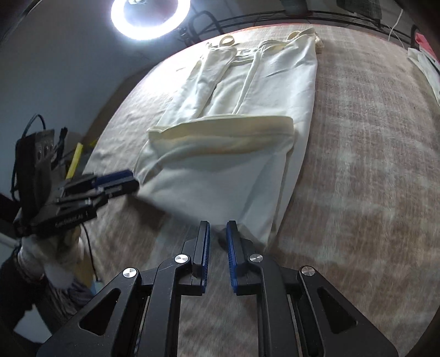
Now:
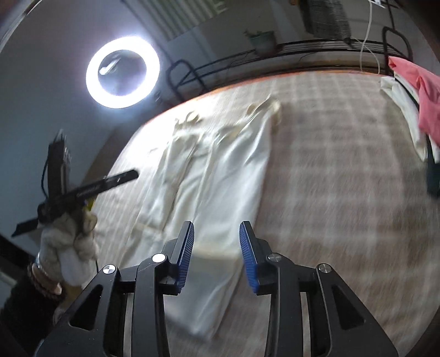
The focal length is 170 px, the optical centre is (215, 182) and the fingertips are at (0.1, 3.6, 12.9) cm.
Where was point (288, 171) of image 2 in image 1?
[336, 78]
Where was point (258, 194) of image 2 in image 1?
[312, 85]
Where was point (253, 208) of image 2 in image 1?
[309, 95]
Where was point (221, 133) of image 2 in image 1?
[265, 45]
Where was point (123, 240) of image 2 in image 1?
[135, 151]
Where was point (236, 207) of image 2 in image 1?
[289, 94]
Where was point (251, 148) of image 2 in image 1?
[299, 56]
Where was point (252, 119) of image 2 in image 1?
[297, 38]
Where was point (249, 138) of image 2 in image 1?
[296, 49]
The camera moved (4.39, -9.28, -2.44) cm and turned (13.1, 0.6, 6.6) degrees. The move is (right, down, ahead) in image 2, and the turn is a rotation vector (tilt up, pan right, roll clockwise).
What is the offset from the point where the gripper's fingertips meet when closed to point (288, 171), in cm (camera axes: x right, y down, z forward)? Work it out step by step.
In image 1: (336, 78)
Lens distortion: too large to triangulate
Depth by eye ≈ 18.4 cm
Right of the camera ≈ 8.5 cm
Down from the camera ≈ -1.3 cm
Offset = (right, down, depth) - fingertips = (8.5, -1.3, 18.4) - (0.1, 3.6, 12.9) = (8.4, -4.9, 5.5) cm
Between the fingers? no
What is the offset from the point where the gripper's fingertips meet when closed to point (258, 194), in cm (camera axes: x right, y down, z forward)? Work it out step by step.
In image 1: (312, 85)
Lens distortion: too large to triangulate
Depth by eye ≈ 18.7 cm
Right of the camera = (x - centre x) · depth / focal length = (258 - 215) · 18.7 / 170 = 4.7 cm
Down from the camera = (y - centre y) · depth / focal length = (194 - 182) · 18.7 / 170 = 1.3 cm
Offset = (right, down, depth) - fingertips = (4.7, 1.3, 18.7) - (0.1, 3.6, 12.9) = (4.6, -2.3, 5.8) cm
Between the fingers? no
